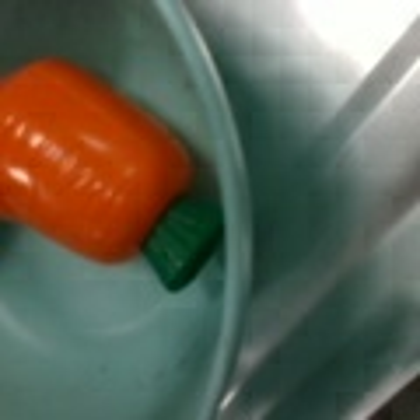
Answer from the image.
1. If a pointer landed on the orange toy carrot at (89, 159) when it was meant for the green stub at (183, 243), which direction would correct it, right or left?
Right
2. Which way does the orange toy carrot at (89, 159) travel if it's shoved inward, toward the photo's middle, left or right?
Right
